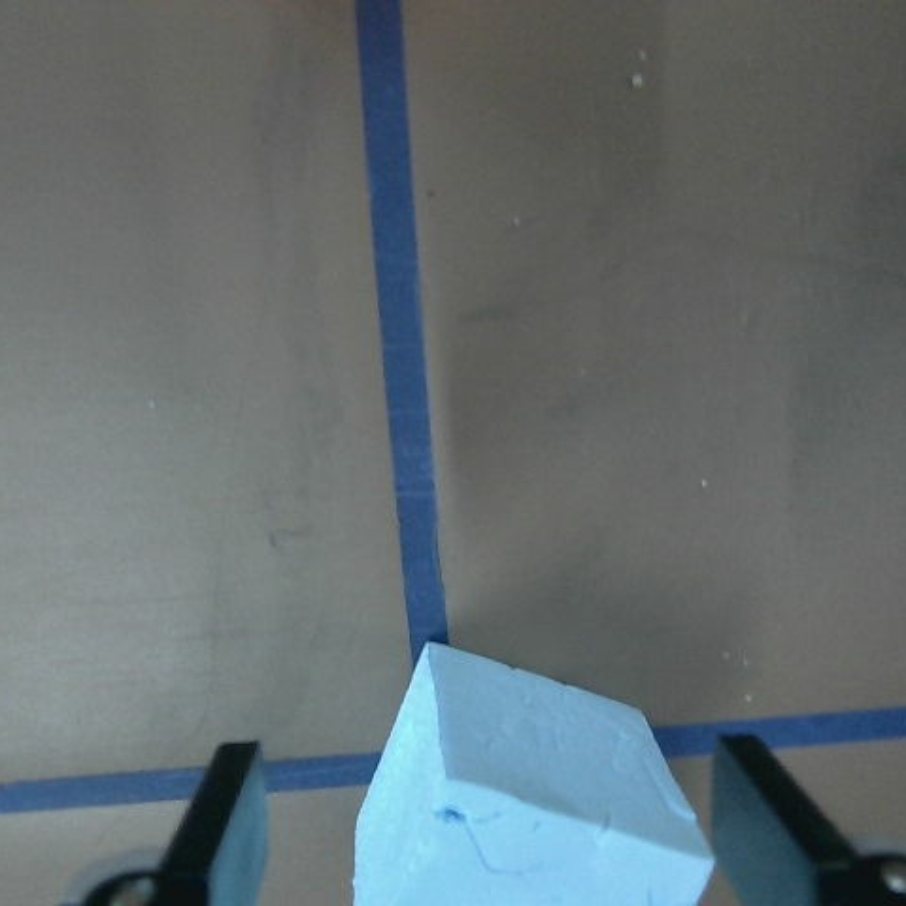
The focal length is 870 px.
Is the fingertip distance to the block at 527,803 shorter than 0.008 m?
No.
